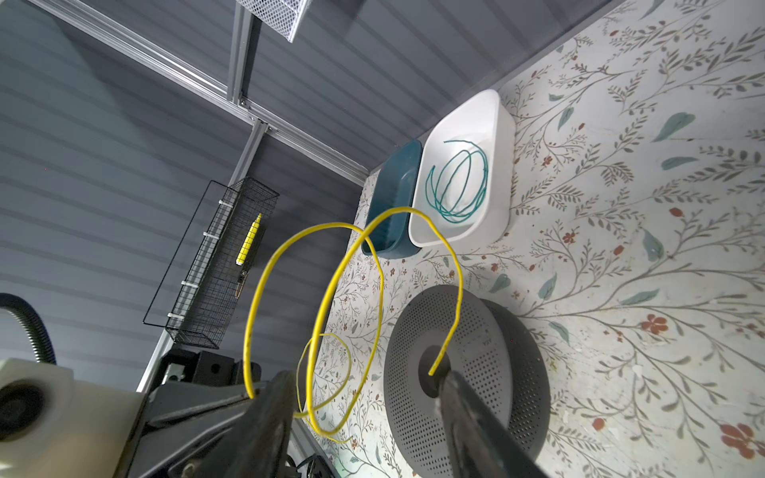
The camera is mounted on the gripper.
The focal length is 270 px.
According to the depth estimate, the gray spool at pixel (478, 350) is 28.2 cm from the camera.
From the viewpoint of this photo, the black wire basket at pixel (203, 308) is 68.6 cm away.
